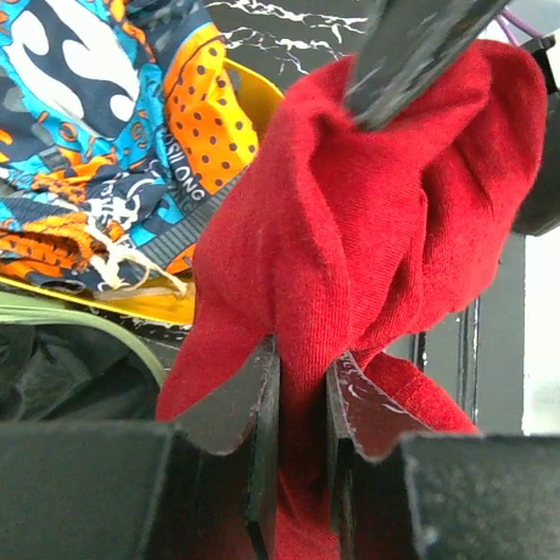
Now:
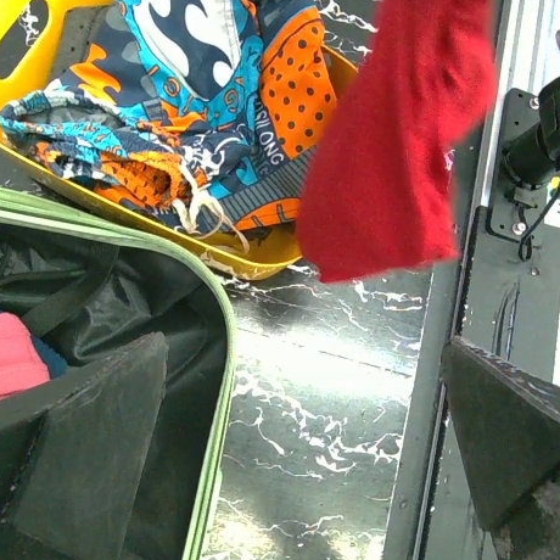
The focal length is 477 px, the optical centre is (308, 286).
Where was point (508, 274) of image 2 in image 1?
hidden
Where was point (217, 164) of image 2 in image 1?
[133, 211]
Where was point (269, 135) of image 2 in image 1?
[185, 170]
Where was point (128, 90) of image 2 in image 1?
[20, 141]
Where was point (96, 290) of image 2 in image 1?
[22, 366]
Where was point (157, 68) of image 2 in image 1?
[46, 114]
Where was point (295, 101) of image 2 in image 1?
[204, 133]
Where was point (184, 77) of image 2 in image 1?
[80, 119]
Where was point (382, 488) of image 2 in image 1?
hidden
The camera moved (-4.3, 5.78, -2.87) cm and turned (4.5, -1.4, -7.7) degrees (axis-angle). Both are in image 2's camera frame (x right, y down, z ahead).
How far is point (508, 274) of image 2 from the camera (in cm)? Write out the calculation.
Same point in image 1: hidden, so can't triangulate
Depth by eye ≈ 54.4 cm
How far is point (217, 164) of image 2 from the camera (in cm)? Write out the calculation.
Same point in image 1: (133, 211)
Lens distortion: small
With the camera's turn undone = (133, 211) rotated by (-4.5, 1.4, 7.7) degrees = (157, 228)
Shift in y = 228 - 164 = 64 px
Pixels from centre = 228 - 286 = -58 px
Depth = (focal length * move down - pixels from centre * move ahead) / shift = (477 * 5.78 - (-58) * (-2.87)) / 64 = (2757.06 - 166.46) / 64 = 2590.6 / 64 = 40.5 cm
